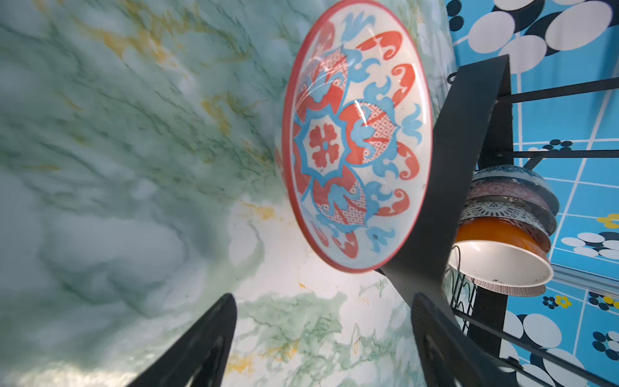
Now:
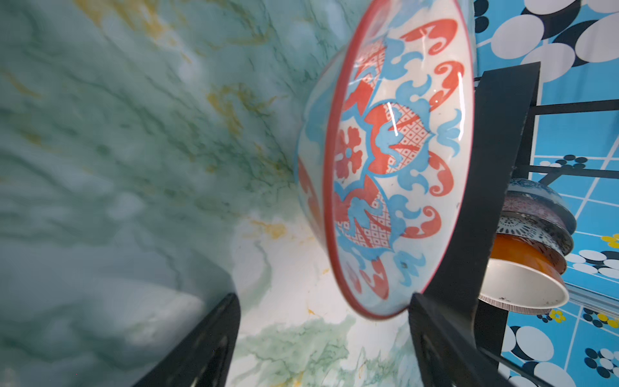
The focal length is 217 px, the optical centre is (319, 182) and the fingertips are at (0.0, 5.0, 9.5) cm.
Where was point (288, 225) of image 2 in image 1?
[276, 208]
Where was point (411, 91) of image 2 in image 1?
[376, 91]
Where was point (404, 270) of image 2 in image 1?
[375, 240]
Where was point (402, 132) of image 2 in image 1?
[374, 127]
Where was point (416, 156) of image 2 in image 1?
[386, 147]
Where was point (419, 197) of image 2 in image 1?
[391, 181]
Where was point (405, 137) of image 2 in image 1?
[377, 131]
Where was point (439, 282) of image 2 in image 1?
[410, 252]
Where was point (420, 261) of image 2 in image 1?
[390, 233]
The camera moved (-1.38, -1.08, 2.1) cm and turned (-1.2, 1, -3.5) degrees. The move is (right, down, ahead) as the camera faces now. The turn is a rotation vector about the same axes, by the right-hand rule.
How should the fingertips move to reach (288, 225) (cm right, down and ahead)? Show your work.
In image 1: (276, 208)
Lens distortion: small
With the camera's turn undone = (276, 208) rotated by (1.2, -1, 3.5) degrees = (271, 201)
Parallax in y = 201 - 225 = -24 px
Pixels from centre = 201 - 182 = 19 px
Depth = (focal length × move down - pixels from centre × move ahead) / parallax = (217 × (-1.08) - 19 × 2.1) / (-24) = (-234.36 - 39.9) / (-24) = -274.26 / (-24) = 11.4 cm
Right of the camera ≈ -1.6 cm
Down from the camera ≈ 2.1 cm
Offset = (right, down, depth) - fingertips = (-1.6, 2.1, 11.4) - (0.0, 5.0, 9.5) = (-1.6, -2.9, 1.9) cm
Would the fingertips close on that exact spot? no
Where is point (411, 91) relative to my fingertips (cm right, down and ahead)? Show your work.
In image 1: (376, 91)
Lens distortion: small
With the camera's turn undone = (376, 91) rotated by (1.2, -1, 3.5) degrees = (378, 90)
Parallax in x = 378 - 411 = -33 px
Pixels from centre = 378 - 319 = 59 px
Depth = (focal length × move right - pixels from centre × move ahead) / parallax = (217 × (-1.38) - 59 × 2.1) / (-33) = (-299.46 - 123.9) / (-33) = -423.36 / (-33) = 12.8 cm
Right of the camera ≈ 5.4 cm
Down from the camera ≈ -5.0 cm
Offset = (right, down, depth) - fingertips = (5.4, -5.0, 12.8) - (0.0, 5.0, 9.5) = (5.4, -10.0, 3.3) cm
Would the fingertips close on that exact spot? no
